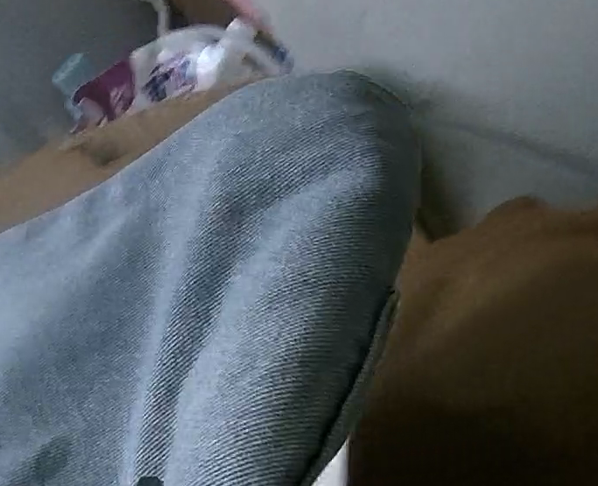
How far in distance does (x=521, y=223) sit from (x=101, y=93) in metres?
0.347

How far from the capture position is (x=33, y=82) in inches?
23.30

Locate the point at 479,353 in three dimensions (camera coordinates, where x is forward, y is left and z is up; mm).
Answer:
(269, -78, -45)

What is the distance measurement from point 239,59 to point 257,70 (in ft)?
0.064

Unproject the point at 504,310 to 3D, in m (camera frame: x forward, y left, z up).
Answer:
(0.279, -0.091, -0.027)

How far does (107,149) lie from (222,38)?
123 mm

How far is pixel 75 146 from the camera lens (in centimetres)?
49.4

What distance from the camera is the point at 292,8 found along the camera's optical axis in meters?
0.344

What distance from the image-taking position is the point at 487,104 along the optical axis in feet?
1.207

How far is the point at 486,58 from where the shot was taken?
0.346 metres

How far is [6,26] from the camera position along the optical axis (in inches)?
22.29

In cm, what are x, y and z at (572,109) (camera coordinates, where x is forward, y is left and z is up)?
(35.5, -16.0, 8.2)

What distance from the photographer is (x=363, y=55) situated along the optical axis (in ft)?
1.183

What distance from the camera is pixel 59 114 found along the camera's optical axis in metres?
0.613

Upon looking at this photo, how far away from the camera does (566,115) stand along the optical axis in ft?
1.176
